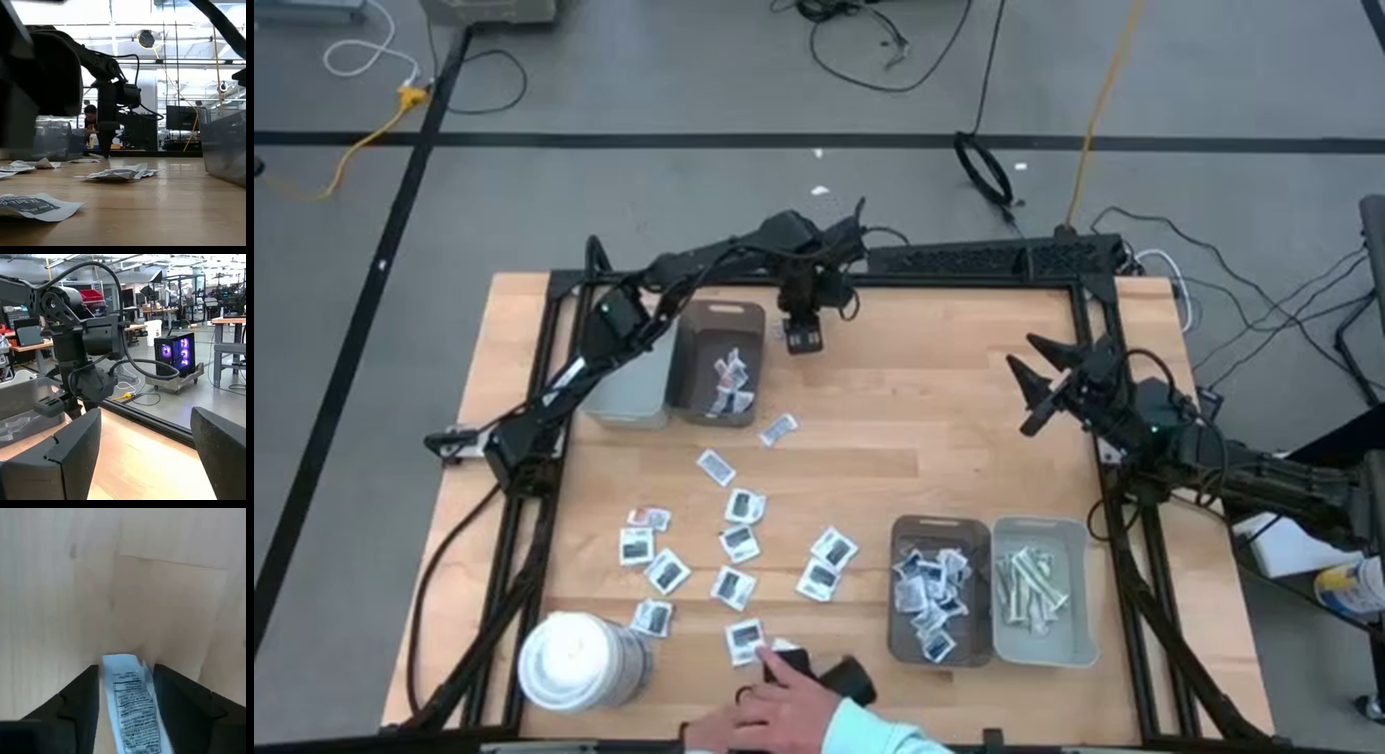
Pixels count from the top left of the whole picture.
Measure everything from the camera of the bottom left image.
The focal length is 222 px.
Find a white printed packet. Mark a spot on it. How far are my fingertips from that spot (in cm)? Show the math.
Where the fingertips would meet: pixel (125, 671), depth ≈ 11.0 cm
White printed packet: pixel (128, 703), depth ≈ 10.0 cm
Ahead = object depth − fingertip depth = 10.0 − 11.0 = -1.0 cm
Right of the fingertips ≈ 0.0 cm
Down from the fingertips ≈ 1.3 cm
Straight-line distance = √(ahead² + right² + down²) = √((-1.0)² + 0.0² + 1.3²) = 1.6 cm
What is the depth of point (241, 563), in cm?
8.5
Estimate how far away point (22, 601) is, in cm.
9.5
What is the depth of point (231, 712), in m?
0.060
